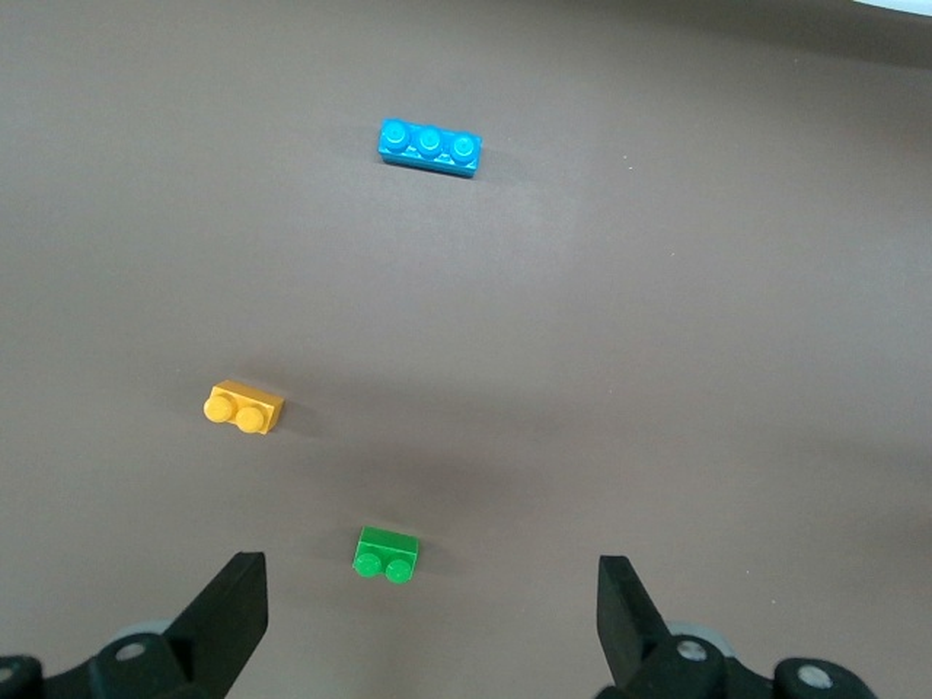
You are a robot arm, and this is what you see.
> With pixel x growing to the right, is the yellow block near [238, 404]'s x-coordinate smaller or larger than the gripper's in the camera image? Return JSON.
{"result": "smaller"}
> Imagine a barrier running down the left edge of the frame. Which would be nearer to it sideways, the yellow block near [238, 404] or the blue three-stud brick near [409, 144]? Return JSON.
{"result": "the yellow block"}
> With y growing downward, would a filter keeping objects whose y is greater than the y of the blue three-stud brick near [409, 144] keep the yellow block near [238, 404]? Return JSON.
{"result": "yes"}
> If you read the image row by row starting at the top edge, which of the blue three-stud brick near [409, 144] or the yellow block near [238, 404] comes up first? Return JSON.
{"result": "the blue three-stud brick"}
